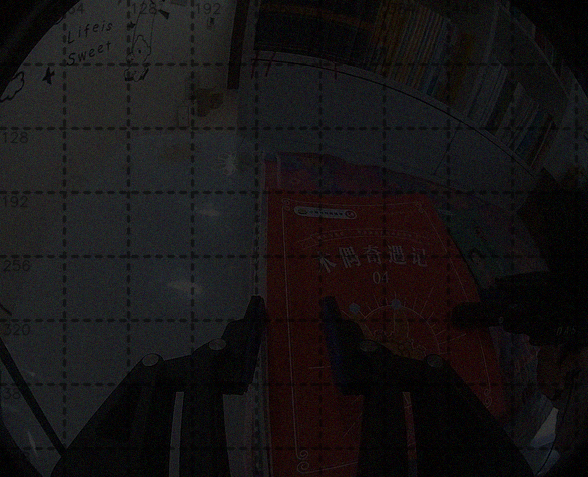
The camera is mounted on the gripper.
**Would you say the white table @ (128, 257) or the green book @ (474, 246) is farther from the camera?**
The green book

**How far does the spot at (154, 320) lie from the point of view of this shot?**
About 17.2cm

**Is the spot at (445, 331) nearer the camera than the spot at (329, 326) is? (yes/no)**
No

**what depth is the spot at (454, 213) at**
About 36.1cm

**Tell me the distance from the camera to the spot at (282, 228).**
About 17.0cm

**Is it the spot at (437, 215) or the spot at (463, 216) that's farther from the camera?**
The spot at (463, 216)

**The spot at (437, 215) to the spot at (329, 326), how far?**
About 17.2cm

